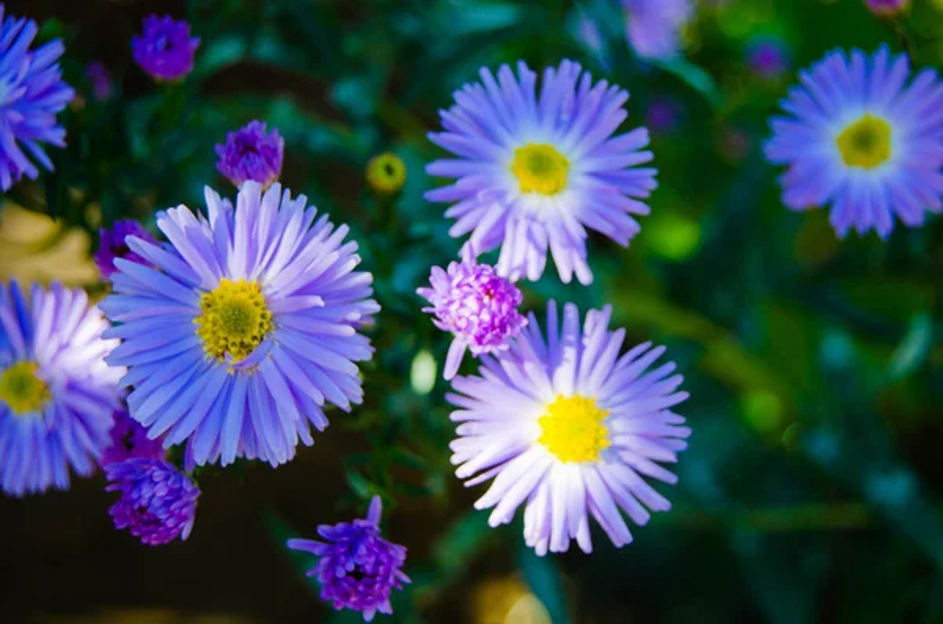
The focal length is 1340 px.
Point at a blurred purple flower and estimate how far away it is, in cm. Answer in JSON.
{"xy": [357, 565], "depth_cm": 15.7}
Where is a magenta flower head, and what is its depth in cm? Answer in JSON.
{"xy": [473, 310], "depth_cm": 15.9}
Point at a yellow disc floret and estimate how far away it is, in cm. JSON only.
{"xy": [233, 319], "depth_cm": 16.4}
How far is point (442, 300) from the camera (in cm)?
16.0
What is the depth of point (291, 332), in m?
0.16
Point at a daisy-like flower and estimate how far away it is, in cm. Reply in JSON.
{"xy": [242, 326], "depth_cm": 16.4}
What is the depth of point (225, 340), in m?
0.17
